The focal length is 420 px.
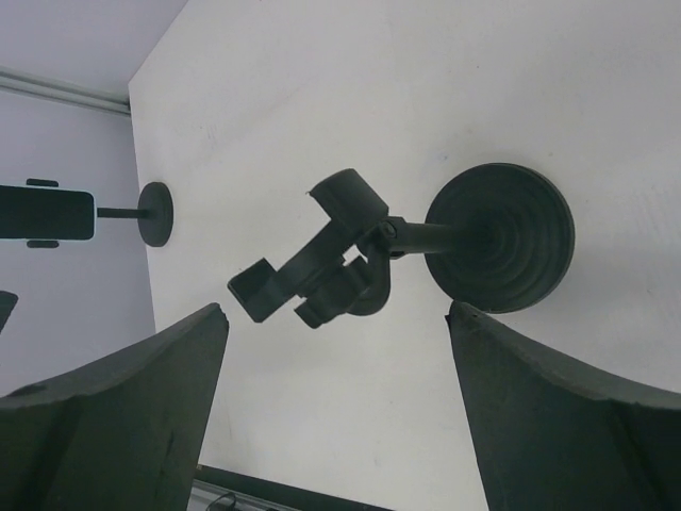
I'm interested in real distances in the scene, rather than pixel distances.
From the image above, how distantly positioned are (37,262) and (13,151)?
0.647 ft

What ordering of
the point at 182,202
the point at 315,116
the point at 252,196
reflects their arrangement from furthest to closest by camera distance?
the point at 182,202, the point at 252,196, the point at 315,116

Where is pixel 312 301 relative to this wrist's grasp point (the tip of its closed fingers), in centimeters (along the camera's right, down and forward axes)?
(-1.1, -0.1, 2.0)

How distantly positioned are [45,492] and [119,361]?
3.1cm

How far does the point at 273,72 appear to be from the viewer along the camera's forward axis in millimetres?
492

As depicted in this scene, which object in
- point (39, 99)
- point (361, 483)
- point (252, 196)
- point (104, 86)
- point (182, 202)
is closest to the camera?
point (361, 483)

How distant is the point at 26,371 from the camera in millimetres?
656

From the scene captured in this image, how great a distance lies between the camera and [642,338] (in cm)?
25.2

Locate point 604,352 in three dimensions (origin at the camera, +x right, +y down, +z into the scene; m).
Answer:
(0.170, 0.059, 0.266)

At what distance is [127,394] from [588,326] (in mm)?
281

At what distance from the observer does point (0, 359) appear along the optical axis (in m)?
0.638

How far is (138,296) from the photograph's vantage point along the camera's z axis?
0.805m

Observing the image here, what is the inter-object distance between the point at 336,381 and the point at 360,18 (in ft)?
1.189

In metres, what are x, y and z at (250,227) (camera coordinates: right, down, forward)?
(-0.117, -0.043, 0.533)

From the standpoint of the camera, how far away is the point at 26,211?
551 millimetres

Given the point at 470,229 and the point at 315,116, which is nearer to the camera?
the point at 470,229

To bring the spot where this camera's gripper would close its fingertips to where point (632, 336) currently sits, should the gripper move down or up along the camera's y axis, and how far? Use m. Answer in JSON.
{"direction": "down", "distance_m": 0.030}

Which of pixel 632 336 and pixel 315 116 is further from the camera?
pixel 315 116

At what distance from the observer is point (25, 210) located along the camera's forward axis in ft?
1.804

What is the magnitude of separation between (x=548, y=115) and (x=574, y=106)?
1.6 cm

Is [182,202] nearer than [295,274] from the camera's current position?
No

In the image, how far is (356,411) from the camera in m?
0.415

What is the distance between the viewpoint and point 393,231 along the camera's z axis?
0.209 m

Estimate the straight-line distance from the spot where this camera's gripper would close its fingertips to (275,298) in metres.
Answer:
0.035

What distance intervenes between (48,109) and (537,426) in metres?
0.950

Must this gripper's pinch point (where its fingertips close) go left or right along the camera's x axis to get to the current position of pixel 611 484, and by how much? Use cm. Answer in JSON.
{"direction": "right", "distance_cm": 4.3}

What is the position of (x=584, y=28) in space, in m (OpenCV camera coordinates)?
(0.159, -0.152, 0.268)
